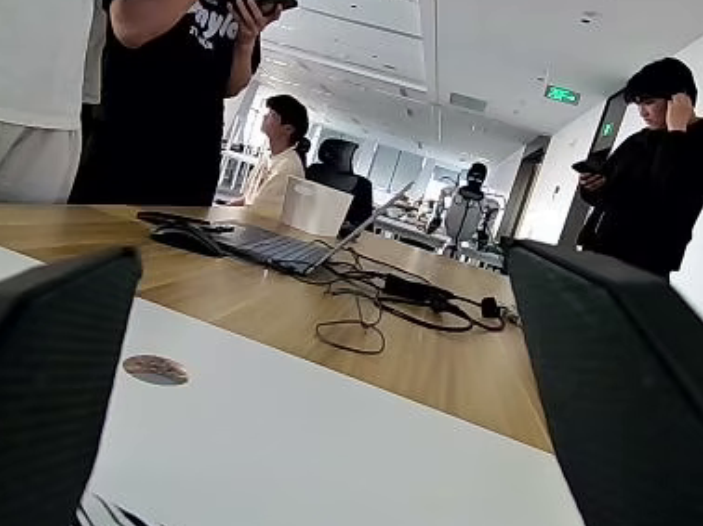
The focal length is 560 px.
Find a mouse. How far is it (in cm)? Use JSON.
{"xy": [183, 235], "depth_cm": 80.9}
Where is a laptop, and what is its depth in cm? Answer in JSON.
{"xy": [278, 251], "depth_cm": 87.7}
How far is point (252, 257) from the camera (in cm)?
81.7
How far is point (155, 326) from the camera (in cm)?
44.6
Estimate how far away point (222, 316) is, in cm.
57.7
